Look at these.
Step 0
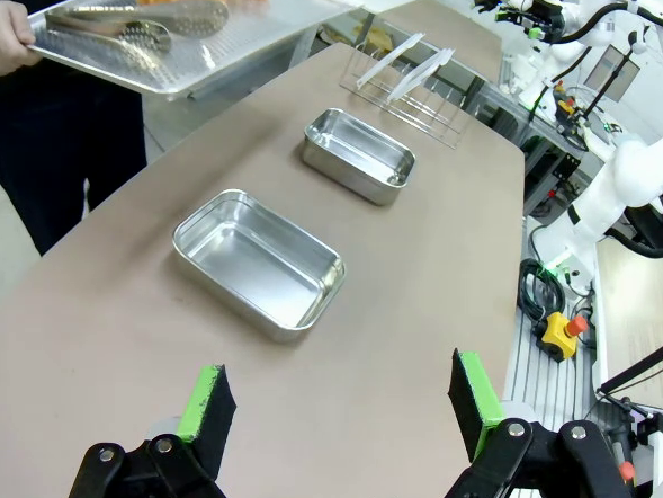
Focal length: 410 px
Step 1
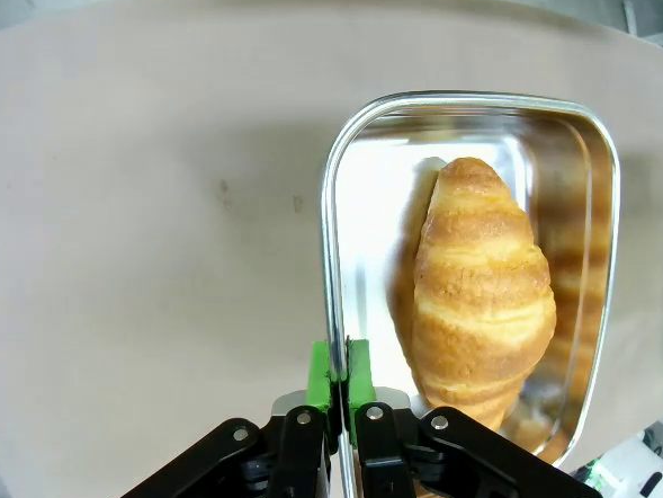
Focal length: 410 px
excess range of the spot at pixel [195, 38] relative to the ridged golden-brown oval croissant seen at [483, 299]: 12.9 centimetres
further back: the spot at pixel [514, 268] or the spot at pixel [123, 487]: The spot at pixel [123, 487]
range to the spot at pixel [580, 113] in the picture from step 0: 188.0 centimetres
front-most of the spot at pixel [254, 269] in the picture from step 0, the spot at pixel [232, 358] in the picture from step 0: The spot at pixel [232, 358] in the picture from step 0
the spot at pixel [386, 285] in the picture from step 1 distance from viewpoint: 17.8 centimetres
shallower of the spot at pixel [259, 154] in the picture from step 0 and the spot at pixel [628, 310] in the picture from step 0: The spot at pixel [259, 154] in the picture from step 0
